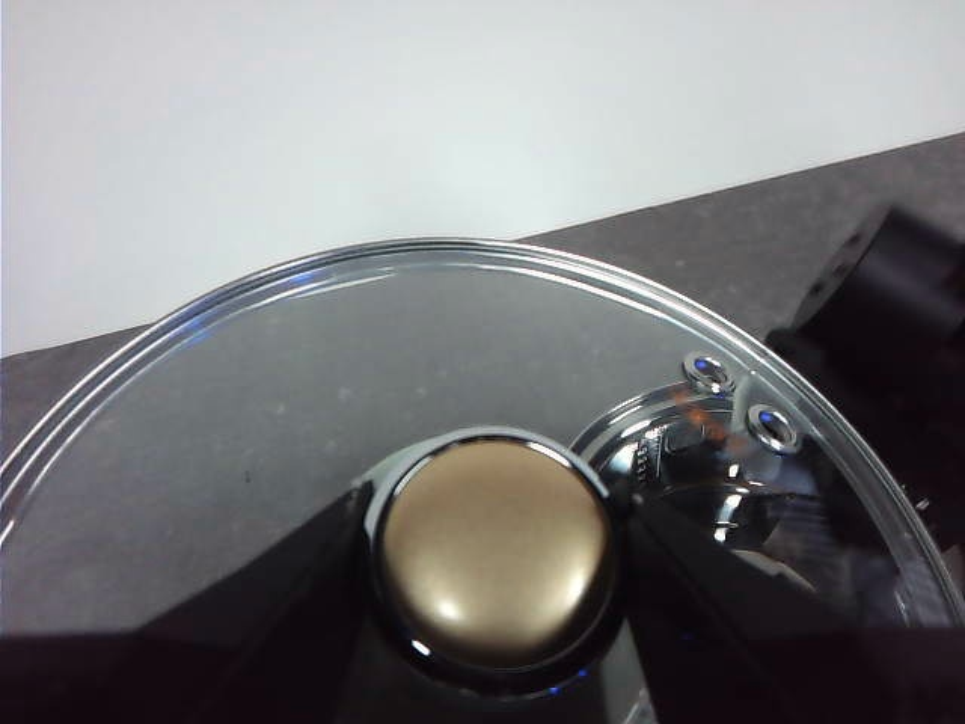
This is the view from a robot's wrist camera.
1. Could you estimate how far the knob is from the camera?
103 mm.
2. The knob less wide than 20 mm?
No.
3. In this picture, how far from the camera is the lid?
115 mm.
